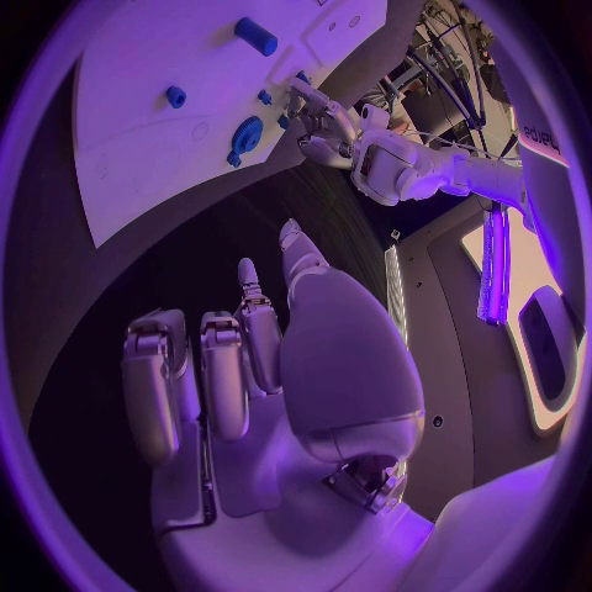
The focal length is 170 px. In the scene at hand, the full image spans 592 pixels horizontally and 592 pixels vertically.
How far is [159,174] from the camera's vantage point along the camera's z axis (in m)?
0.14

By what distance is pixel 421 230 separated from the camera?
2.41 metres

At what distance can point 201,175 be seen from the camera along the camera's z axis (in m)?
0.22

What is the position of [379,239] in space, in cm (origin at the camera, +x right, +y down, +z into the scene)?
(157.9, -80.8, 269.0)

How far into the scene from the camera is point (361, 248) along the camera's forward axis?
1.99m

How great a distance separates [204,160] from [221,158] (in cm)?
4.0

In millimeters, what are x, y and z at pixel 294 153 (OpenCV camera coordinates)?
(10, -420, 528)

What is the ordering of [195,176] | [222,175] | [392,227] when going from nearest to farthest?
[195,176]
[222,175]
[392,227]

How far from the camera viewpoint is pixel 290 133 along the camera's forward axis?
1.201 ft

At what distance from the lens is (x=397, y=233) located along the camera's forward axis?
8.451 ft

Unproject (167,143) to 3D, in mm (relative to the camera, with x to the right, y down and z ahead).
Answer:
(-132, -129, 118)

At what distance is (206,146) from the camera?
6.87 inches

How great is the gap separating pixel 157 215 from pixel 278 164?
42.8cm

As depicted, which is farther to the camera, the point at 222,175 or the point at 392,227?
the point at 392,227

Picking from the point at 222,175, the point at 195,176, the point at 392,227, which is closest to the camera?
the point at 195,176

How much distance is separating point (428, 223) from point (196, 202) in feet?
11.58

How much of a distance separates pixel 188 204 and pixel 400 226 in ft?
10.67

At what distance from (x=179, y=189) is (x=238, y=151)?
0.353ft

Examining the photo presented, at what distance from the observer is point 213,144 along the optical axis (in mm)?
185

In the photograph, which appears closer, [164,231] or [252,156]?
[164,231]

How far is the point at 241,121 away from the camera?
0.617 ft

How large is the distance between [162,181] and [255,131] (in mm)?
157

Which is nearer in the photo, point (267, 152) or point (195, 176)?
point (195, 176)
